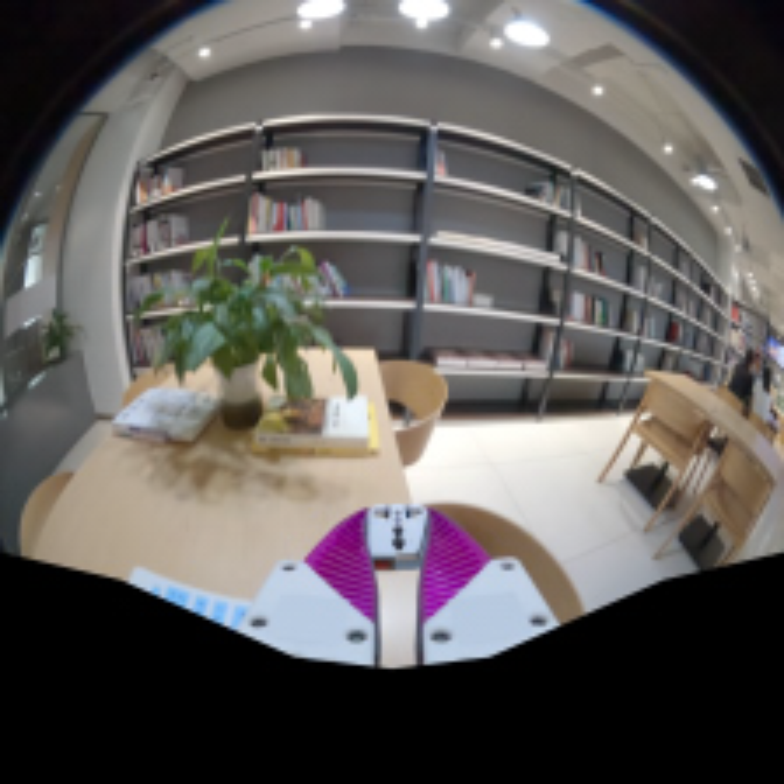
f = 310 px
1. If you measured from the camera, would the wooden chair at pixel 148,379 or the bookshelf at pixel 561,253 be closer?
the wooden chair
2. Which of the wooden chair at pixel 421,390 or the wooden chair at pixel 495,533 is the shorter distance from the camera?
the wooden chair at pixel 495,533
